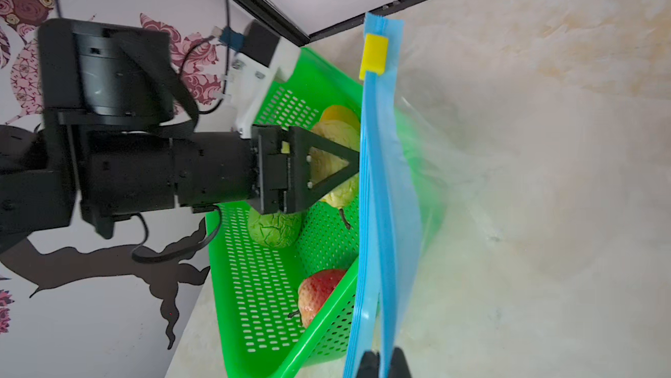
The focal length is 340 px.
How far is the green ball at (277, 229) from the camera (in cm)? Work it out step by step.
Actual size ≈ 6.6 cm
Endpoints: (247, 227), (300, 231)
Size in pixels = √((300 - 247)² + (231 - 227)²) = 53 px
Distance from the camera = focal length × actual size / size in pixels = 340 × 6.6 / 53 = 42.3 cm
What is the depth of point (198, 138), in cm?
26.8
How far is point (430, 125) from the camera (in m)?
0.392
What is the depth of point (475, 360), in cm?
26.4
